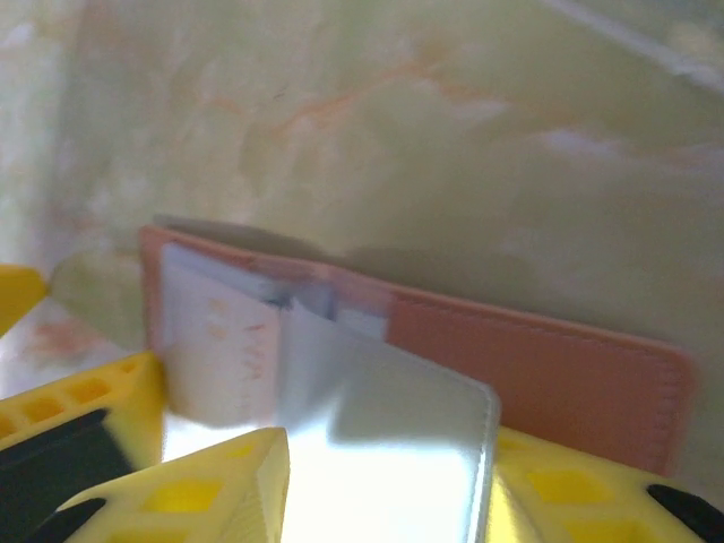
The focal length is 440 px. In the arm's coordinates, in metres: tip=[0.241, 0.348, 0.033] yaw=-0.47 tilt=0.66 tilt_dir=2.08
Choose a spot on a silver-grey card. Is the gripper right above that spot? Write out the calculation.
Silver-grey card: pixel (390, 414)
Where the gripper would land: (400, 423)
Gap right in the image ≈ -0.002 m
Gap up in the image ≈ 0.002 m
Image right, in the arm's axes = (cos(yaw), sin(yaw)) = (cos(-0.47), sin(-0.47)) = (0.892, -0.453)
Image up, in the arm's axes = (-sin(yaw), cos(yaw)) = (0.453, 0.892)
Move = gap right × image right + gap up × image up = -0.002 × (0.892, -0.453) + 0.002 × (0.453, 0.892) = (-0.001, 0.003) m
Goal = tip + move = (0.241, 0.348) + (-0.001, 0.003) = (0.240, 0.351) m
Distance to move = √((-0.001)² + 0.003²) = 0.003 m
Lined up (within 0.02 m)? 0.003 < 0.02, so yes
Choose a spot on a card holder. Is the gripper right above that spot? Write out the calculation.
Card holder: pixel (532, 363)
Where the gripper would land: (400, 423)
Gap right in the image ≈ 0.028 m
Gap up in the image ≈ 0.018 m
Image right, in the arm's axes = (cos(yaw), sin(yaw)) = (cos(-0.47), sin(-0.47)) = (0.892, -0.453)
Image up, in the arm's axes = (-sin(yaw), cos(yaw)) = (0.453, 0.892)
Move = gap right × image right + gap up × image up = 0.028 × (0.892, -0.453) + 0.018 × (0.453, 0.892) = (0.033, 0.003) m
Goal = tip + move = (0.241, 0.348) + (0.033, 0.003) = (0.274, 0.351) m
Distance to move = √(0.033² + 0.003²) = 0.033 m
Lined up (within 0.02 m)? 0.033 ≥ 0.02, so no
